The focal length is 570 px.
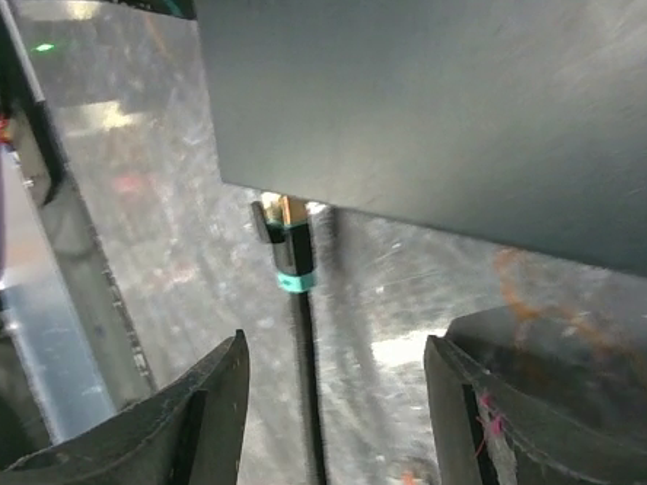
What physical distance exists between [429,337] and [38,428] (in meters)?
0.959

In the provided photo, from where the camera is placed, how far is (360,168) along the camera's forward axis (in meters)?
0.117

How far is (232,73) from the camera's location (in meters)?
0.147

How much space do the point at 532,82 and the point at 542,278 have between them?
44 millimetres

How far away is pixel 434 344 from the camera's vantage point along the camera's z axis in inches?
5.35

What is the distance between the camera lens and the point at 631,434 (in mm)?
112

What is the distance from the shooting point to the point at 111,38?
0.871 feet

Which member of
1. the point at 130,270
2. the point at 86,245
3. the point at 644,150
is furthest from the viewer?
the point at 86,245

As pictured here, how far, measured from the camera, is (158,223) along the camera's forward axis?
0.285m

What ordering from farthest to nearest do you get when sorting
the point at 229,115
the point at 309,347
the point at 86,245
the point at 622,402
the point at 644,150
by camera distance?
1. the point at 86,245
2. the point at 309,347
3. the point at 229,115
4. the point at 622,402
5. the point at 644,150

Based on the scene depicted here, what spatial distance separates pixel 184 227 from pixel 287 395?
3.54 inches

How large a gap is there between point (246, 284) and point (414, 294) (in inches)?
3.68

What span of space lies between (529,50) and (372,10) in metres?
0.030

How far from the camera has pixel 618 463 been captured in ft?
0.217

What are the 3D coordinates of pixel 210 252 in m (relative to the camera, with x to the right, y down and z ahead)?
(-0.048, 0.005, 0.246)

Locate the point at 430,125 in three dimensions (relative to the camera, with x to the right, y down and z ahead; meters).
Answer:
(0.020, -0.021, 0.106)

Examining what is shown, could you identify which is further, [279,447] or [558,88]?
[279,447]

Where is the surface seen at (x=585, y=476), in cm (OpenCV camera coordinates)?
(2.8, 2.5, 5.9)

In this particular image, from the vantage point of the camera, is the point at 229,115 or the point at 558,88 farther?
the point at 229,115

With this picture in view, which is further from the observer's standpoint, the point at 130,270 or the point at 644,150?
the point at 130,270

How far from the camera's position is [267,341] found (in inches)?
8.96

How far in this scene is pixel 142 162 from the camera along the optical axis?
0.278 m

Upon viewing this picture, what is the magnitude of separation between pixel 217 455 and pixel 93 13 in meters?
0.237
